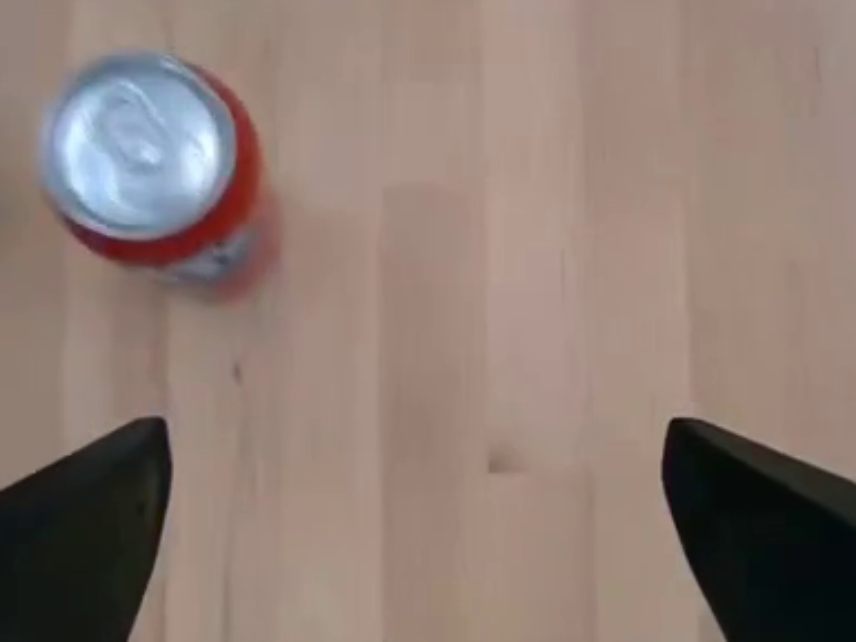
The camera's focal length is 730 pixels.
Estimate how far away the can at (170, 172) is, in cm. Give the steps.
Real span ≈ 6.1 cm
Endpoints: (46, 186), (261, 162)
Span in the image = √((261 − 46)² + (186 − 162)²) = 216 px
Distance from the camera = focal length × real span ÷ span in the image = 730 × 6.1 ÷ 216 = 20.6 cm
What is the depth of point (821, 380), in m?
0.328
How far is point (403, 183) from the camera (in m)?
0.328
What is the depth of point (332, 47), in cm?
33.2
